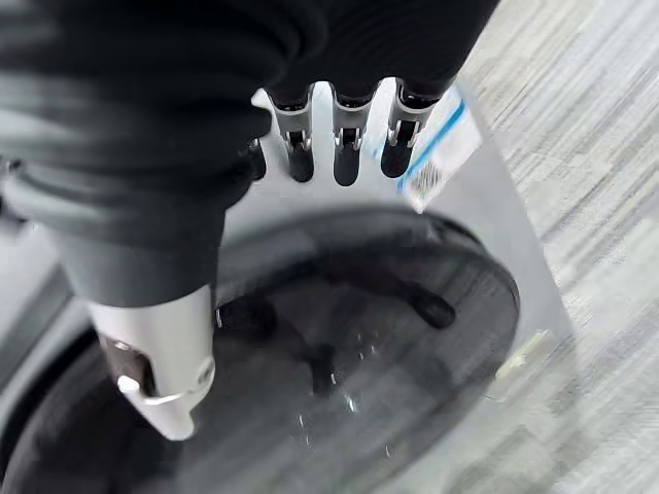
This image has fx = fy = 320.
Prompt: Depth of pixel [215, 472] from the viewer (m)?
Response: I'd estimate 0.253 metres.

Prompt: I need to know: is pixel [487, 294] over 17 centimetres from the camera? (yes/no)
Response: yes

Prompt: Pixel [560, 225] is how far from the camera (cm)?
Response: Approximately 64.4 centimetres.

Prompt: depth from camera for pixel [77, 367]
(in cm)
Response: 17.5 centimetres from the camera.

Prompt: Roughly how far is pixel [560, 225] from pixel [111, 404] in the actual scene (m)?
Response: They're about 0.771 metres apart.

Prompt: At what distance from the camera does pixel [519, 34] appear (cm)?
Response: Approximately 91.8 centimetres.

